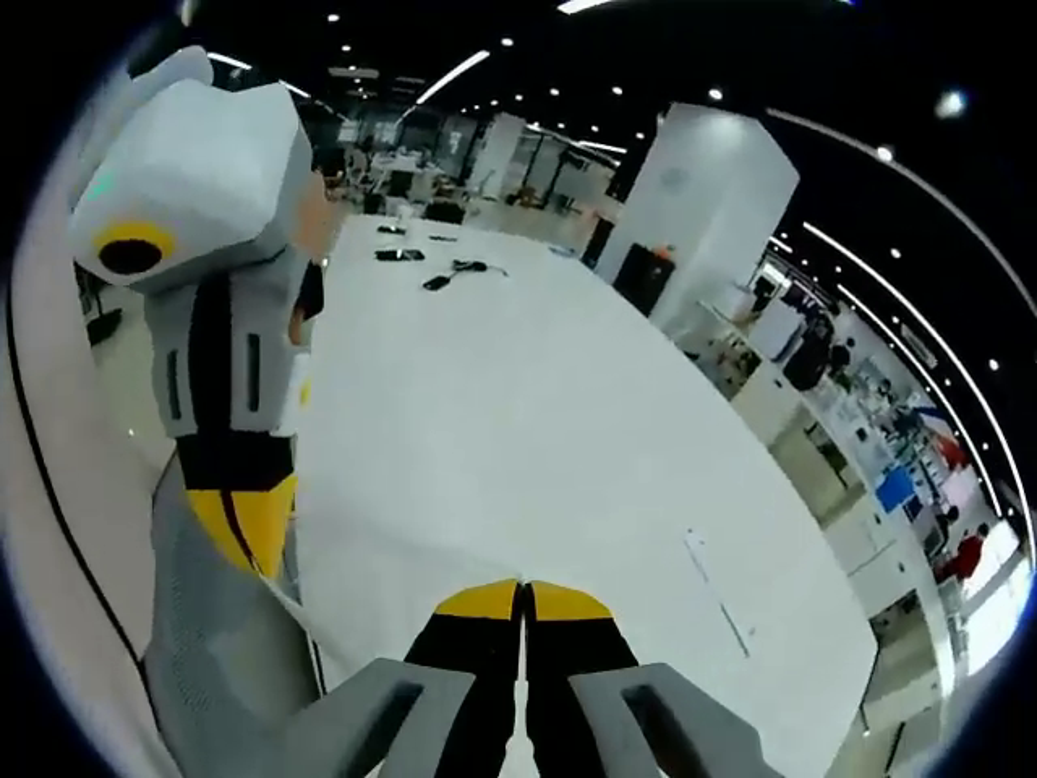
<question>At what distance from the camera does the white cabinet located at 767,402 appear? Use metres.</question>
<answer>1.929 m</answer>
